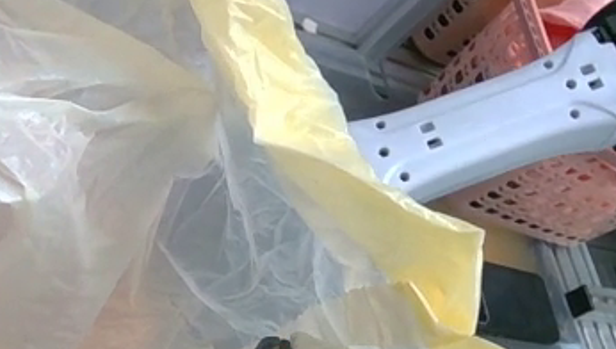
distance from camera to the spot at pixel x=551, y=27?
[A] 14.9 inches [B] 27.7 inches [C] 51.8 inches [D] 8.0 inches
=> B
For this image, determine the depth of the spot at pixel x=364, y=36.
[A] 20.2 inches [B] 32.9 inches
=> B
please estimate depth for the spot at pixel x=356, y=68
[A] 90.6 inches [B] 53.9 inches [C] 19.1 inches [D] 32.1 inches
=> D
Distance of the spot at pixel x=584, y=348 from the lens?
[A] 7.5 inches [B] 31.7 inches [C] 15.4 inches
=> B
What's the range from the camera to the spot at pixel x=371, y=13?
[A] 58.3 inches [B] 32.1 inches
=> B
